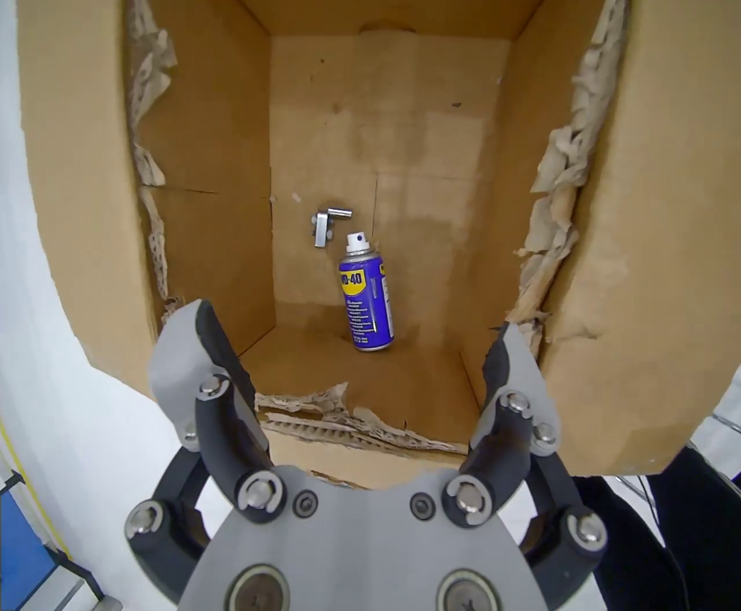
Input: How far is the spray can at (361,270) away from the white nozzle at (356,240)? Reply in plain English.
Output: Just about 1.2 inches.
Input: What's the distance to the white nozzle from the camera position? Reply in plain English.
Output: Close to 10.3 inches.
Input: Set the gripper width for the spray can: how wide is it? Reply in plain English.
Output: Roughly 1.6 inches.
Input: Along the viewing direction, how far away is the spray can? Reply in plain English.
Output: It's roughly 10.1 inches from the lens.
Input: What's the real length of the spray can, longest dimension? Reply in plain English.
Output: About 4.5 inches, I think.
